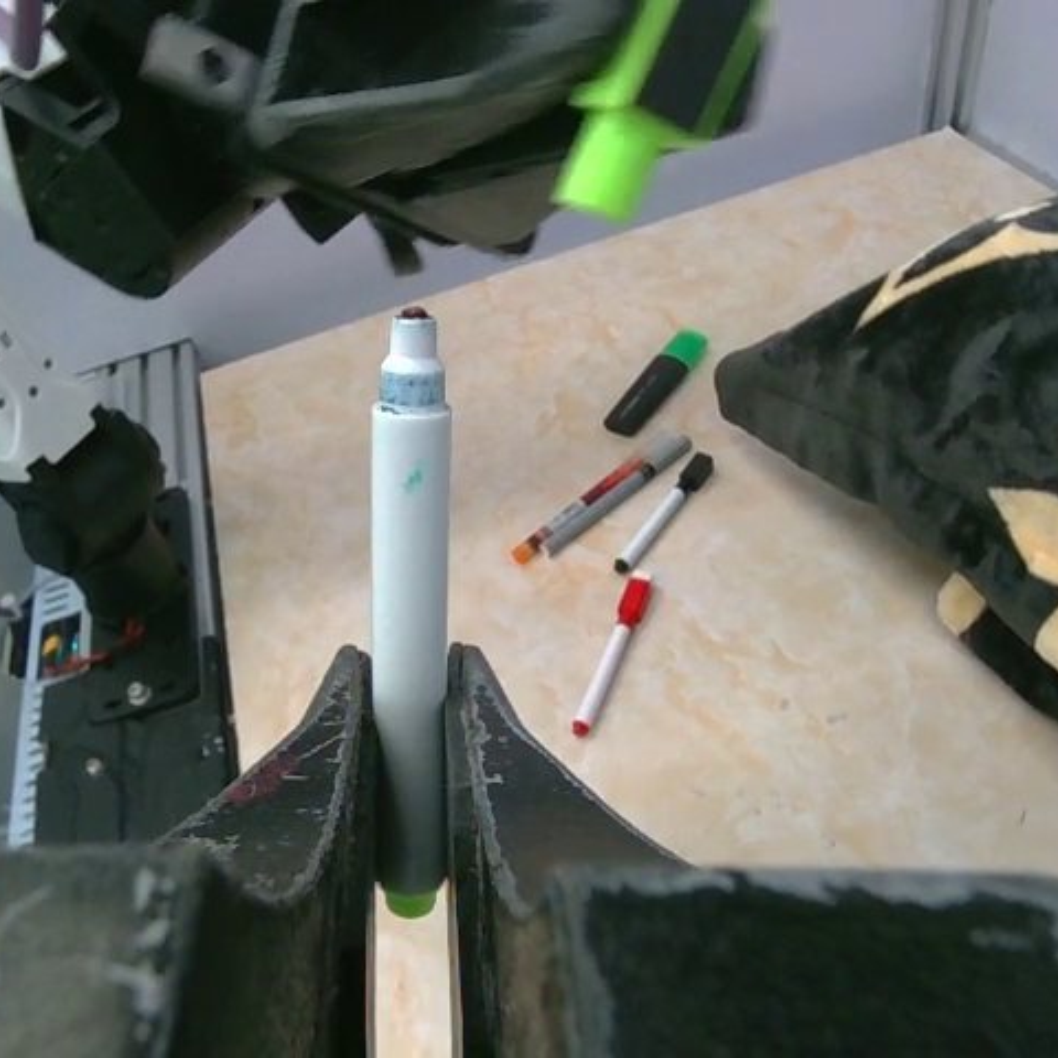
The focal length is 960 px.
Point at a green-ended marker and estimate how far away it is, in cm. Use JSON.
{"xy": [664, 100], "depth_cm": 11.3}
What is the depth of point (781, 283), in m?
0.742
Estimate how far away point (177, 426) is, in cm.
78.0
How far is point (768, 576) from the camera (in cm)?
55.5
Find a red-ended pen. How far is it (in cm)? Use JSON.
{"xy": [638, 589], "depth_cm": 55.4}
